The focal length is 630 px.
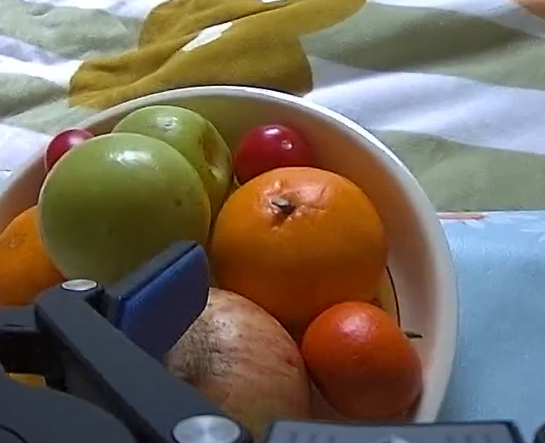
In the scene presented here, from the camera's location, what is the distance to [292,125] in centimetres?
26.0

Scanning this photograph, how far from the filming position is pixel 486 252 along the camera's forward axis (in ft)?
0.808

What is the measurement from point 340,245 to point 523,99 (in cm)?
37.9

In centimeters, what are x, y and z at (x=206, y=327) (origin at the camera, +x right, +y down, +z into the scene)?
(-1.9, 3.0, 17.6)

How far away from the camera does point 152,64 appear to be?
62.9cm

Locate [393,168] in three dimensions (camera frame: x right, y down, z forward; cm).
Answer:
(4.4, -1.9, 23.1)

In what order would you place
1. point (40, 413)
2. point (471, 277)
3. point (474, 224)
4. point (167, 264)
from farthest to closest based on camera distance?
point (474, 224) > point (471, 277) > point (167, 264) > point (40, 413)

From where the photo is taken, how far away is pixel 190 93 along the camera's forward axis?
0.899ft

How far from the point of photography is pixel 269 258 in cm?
20.6

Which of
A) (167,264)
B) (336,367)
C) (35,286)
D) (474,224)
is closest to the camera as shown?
(167,264)

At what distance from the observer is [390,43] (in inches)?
21.83

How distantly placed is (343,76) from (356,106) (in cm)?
3.8

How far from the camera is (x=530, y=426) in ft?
0.671

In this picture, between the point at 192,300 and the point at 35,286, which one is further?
the point at 35,286

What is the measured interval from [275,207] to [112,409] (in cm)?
13.8

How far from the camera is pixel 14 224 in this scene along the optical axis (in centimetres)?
23.6

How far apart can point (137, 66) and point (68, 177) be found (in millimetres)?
470

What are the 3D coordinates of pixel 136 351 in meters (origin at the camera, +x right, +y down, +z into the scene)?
(-0.018, 0.018, 0.082)

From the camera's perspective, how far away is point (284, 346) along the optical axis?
0.181 meters

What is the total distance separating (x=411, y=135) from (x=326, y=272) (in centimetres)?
33.7

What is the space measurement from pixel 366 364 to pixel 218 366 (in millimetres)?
43

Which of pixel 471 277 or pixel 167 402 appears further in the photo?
pixel 471 277
